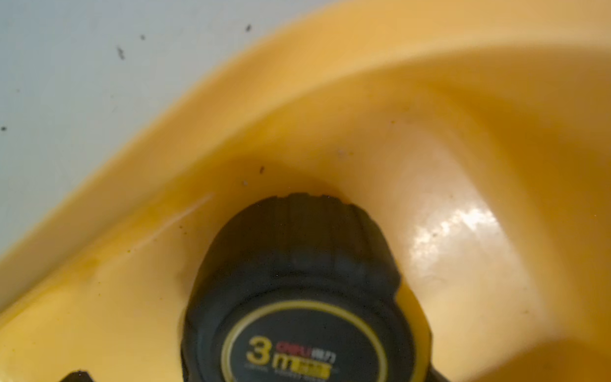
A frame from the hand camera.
- the point at column 495, row 309 or the black-and-yellow tape measure near column 299, row 331 in front: black-and-yellow tape measure near column 299, row 331
- the point at column 373, row 298 to the point at column 108, row 159 straight line (inches): 3.5
- the point at column 20, row 157 range from camera (inches): 3.9
- the point at column 108, row 159 camera distance (inches): 3.9
